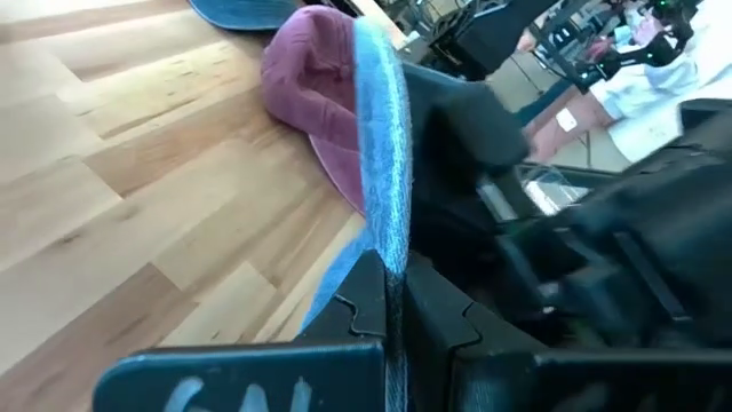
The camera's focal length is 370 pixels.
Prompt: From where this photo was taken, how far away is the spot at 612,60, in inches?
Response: 53.1 inches

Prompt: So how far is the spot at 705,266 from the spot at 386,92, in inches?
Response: 4.3 inches

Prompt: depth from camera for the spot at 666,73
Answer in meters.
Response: 1.458 meters

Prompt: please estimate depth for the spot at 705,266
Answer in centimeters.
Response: 11.1 centimeters

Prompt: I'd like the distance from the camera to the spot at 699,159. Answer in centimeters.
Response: 13.9 centimeters

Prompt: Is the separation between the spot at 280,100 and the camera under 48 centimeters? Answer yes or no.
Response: Yes

